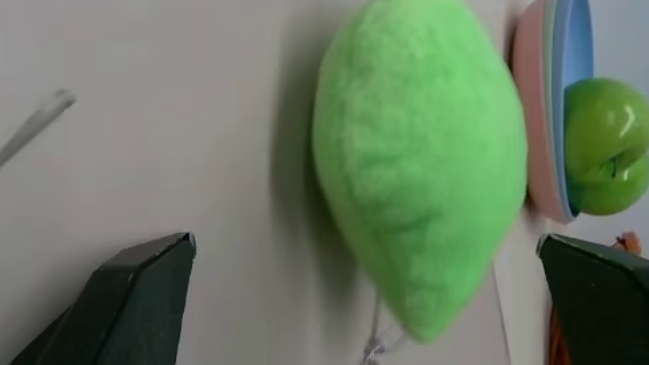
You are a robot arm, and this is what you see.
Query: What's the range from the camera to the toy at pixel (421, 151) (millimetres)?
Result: 121 mm
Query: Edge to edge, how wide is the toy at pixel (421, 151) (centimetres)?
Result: 5.7 cm
